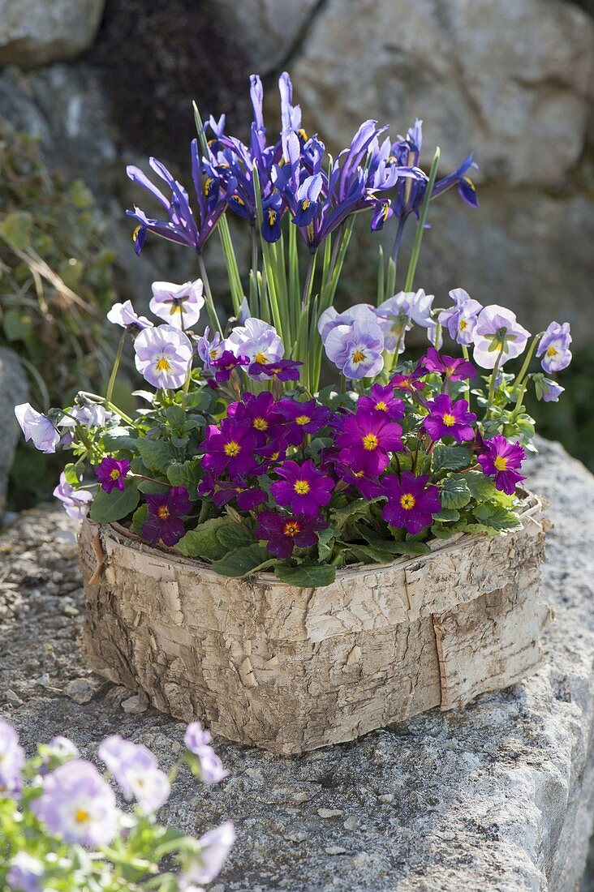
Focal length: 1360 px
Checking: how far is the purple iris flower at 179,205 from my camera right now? approximately 68 centimeters
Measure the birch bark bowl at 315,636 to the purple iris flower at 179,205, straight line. approximately 23 centimeters
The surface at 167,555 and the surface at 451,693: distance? approximately 17 centimeters
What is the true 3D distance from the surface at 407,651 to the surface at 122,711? approximately 16 centimeters
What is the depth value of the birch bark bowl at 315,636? approximately 66 centimeters
